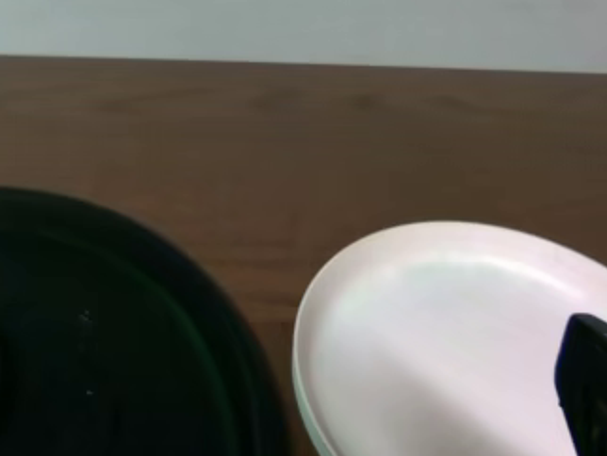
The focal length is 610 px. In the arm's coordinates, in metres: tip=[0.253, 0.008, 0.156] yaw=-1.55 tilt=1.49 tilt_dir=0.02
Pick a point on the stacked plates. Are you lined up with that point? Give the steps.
Stacked plates: pixel (492, 334)
Going straight down, the gripper lands: below the picture
Gap right in the picture: about 0.126 m
Gap up in the picture: about 0.159 m
Picture right, in the arm's axes = (cos(yaw), sin(yaw)) = (cos(-1.55), sin(-1.55)) = (0.021, -1.000)
Picture up, in the arm's axes = (-sin(yaw), cos(yaw)) = (1.000, 0.021)
Move = gap right * picture right + gap up * picture up = 0.126 * (0.021, -1.000) + 0.159 * (1.000, 0.021) = (0.162, -0.123) m
Goal = tip + move = (0.253, 0.008) + (0.162, -0.123) = (0.415, -0.115) m
Length of the move = sqrt(0.162^2 + (-0.123)^2) = 0.203 m
Lined up (within 0.02 m)? 0.203 >= 0.02, so no
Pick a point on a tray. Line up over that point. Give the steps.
Tray: pixel (100, 228)
Going straight down, the gripper lands: below the picture
Gap right in the picture: about -0.087 m
Gap up in the picture: about 0.231 m
Picture right, in the arm's axes = (cos(yaw), sin(yaw)) = (cos(-1.55), sin(-1.55)) = (0.021, -1.000)
Picture up, in the arm's axes = (-sin(yaw), cos(yaw)) = (1.000, 0.021)
Move = gap right * picture right + gap up * picture up = -0.087 * (0.021, -1.000) + 0.231 * (1.000, 0.021) = (0.229, 0.092) m
Goal = tip + move = (0.253, 0.008) + (0.229, 0.092) = (0.482, 0.100) m
Length of the move = sqrt(0.229^2 + 0.092^2) = 0.247 m
Lined up already (within 0.02 m)? 0.247 >= 0.02, so no
